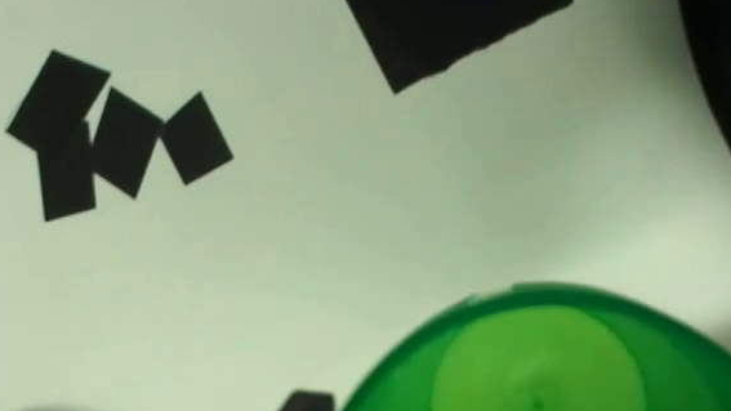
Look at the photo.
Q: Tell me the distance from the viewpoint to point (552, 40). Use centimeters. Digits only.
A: 23.8
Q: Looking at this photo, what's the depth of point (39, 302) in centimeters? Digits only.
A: 29.3
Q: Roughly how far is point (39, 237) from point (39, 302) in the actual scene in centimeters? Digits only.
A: 2.2
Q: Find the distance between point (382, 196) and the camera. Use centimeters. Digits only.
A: 25.9
